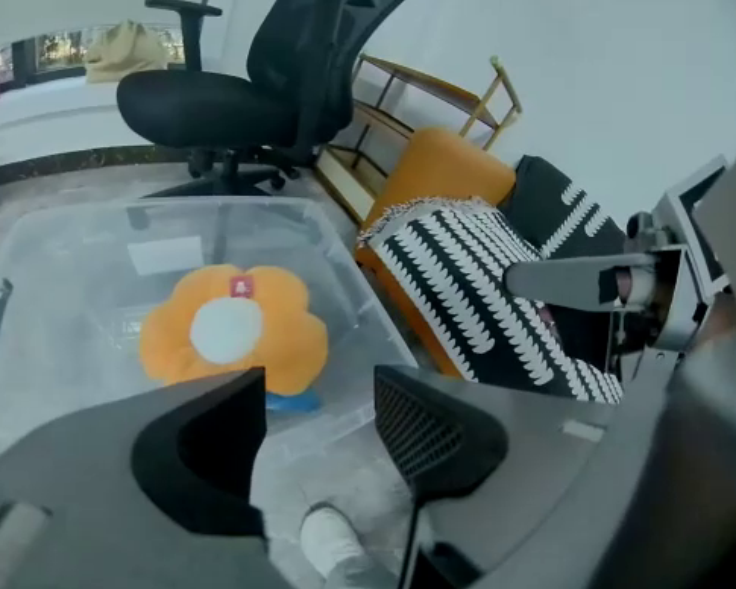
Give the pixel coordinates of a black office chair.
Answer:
(292, 38)

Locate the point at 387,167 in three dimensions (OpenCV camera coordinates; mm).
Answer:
(124, -667, 1116)

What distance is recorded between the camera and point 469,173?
0.50 metres

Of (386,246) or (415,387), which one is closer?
(415,387)

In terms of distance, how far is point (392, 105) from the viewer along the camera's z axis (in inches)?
38.26

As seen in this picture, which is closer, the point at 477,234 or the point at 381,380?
the point at 381,380

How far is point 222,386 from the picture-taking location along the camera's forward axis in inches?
2.64

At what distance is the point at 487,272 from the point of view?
1.395 ft

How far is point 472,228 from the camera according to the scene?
50.3cm

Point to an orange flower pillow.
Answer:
[232, 328]

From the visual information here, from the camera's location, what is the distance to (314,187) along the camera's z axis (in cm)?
104.5

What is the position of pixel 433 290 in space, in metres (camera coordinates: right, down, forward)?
(0.129, -0.006, 0.459)

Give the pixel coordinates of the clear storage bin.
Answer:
(64,252)

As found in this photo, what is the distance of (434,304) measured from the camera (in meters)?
0.46

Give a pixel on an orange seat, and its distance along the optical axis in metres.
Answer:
(436, 176), 0.445 metres

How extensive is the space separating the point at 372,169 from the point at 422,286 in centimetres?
90.3

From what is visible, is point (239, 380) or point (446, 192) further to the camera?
point (446, 192)

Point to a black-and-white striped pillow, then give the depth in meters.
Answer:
[472, 275], 0.428 meters

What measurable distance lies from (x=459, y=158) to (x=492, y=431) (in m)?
0.52

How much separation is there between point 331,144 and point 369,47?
522 mm

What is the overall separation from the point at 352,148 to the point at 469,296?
3.473 ft

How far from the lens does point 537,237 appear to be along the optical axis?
0.74 m
